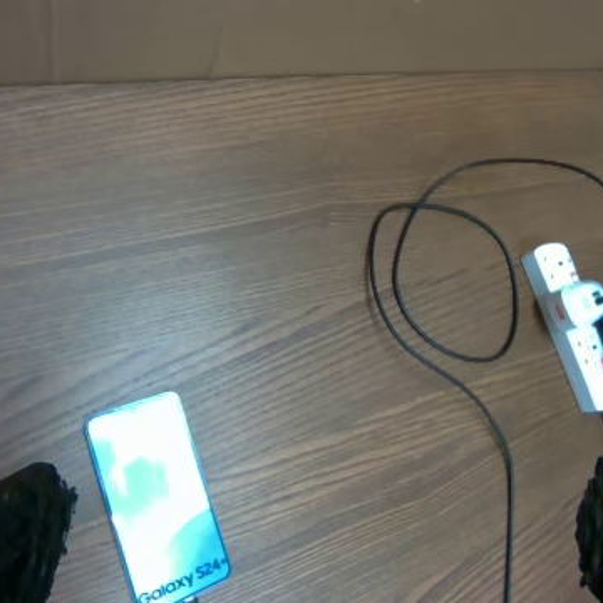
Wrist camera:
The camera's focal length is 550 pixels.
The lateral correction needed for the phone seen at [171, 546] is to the left.
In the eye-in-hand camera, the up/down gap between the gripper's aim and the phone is 29 cm down.
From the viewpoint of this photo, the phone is 43 cm away.
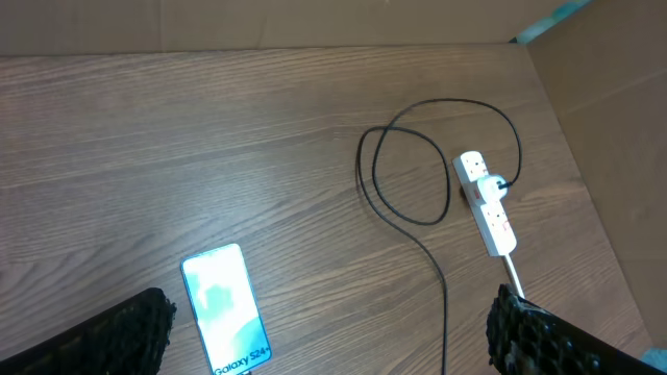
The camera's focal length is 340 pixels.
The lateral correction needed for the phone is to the left.
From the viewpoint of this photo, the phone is 44 cm away.
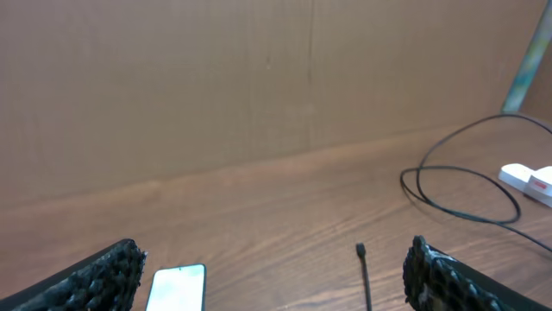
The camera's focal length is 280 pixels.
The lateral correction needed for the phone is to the left.
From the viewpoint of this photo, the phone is 38 cm away.
